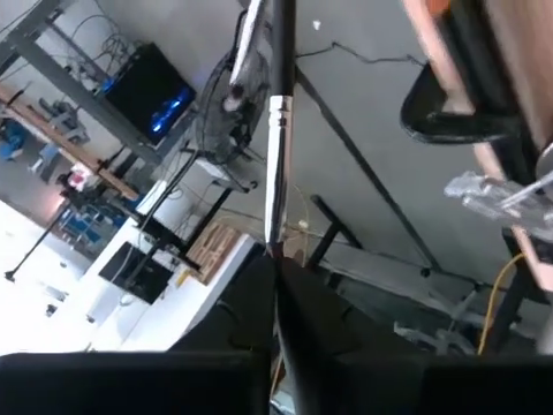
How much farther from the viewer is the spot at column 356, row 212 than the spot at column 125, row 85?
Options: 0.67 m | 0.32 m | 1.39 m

0.67 m

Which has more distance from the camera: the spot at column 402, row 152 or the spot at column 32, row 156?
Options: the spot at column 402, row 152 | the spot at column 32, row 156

the spot at column 32, row 156

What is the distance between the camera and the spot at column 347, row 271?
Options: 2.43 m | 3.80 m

3.80 m

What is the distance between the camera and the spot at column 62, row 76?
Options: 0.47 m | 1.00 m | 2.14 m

2.14 m

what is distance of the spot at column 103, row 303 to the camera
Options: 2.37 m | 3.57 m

3.57 m

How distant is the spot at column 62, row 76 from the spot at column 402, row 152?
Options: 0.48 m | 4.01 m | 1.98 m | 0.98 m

1.98 m

